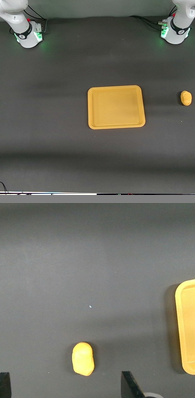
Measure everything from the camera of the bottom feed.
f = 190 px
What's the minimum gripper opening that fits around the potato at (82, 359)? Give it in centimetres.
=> 5.8
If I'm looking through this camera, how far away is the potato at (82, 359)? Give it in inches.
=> 19.2
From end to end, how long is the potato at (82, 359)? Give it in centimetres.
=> 8.8
